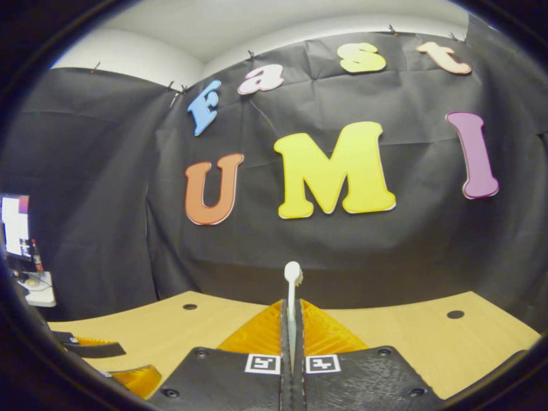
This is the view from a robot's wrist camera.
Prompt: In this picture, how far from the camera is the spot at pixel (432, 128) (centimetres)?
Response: 42.3

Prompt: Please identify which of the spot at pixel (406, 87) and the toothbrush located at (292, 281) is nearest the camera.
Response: toothbrush located at (292, 281)

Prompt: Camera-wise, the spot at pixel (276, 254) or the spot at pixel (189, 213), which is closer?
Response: spot at pixel (276, 254)

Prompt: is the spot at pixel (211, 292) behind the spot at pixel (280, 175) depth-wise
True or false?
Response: true

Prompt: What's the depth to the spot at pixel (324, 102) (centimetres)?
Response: 62.3

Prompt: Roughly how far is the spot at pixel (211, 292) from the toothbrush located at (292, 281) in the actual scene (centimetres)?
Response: 79.7

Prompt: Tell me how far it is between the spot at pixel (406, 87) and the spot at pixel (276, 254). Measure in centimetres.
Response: 81.3

